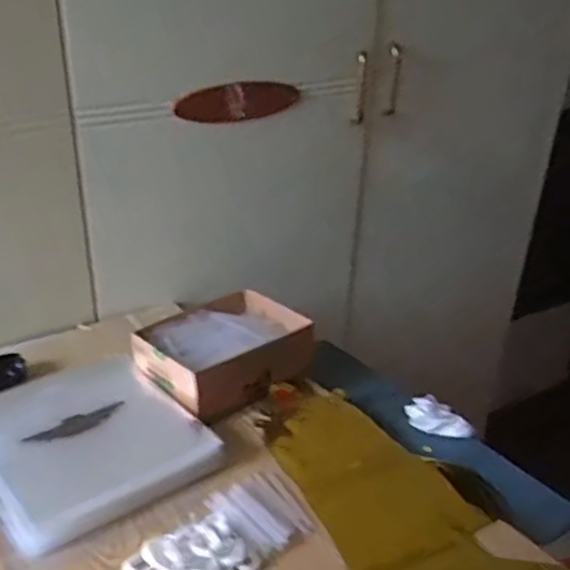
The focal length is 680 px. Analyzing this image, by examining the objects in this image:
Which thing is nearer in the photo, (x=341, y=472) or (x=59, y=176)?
(x=341, y=472)

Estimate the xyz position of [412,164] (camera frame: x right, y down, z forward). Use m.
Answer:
(0.208, -0.197, 1.175)

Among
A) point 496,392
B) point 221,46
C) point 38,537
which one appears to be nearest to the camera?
point 38,537

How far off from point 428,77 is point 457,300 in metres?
0.390

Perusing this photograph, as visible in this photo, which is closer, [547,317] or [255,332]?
[255,332]

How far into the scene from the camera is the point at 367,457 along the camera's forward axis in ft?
2.461

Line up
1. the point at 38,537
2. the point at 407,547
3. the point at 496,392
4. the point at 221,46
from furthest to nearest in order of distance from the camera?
the point at 496,392, the point at 221,46, the point at 407,547, the point at 38,537

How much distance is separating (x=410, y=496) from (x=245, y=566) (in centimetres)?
22.5

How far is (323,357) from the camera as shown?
83.9 centimetres

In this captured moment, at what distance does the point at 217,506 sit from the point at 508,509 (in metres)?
0.308

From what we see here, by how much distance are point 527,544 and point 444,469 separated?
119 millimetres

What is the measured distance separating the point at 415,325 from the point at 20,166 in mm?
792

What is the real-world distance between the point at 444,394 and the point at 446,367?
0.091 metres

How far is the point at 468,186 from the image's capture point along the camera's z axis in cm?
111.5

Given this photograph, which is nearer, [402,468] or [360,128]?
[402,468]

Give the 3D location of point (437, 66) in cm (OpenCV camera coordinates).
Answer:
(23.0, -33.2, 110.6)

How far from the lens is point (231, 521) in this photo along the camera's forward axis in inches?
23.77

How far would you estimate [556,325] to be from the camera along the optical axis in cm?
129.0

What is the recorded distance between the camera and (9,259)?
913 millimetres

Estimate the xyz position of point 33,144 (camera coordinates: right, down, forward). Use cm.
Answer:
(-31.9, -17.7, 86.2)

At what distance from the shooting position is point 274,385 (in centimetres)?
81.4

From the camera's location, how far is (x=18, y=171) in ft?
2.861

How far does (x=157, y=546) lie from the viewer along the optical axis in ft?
1.849
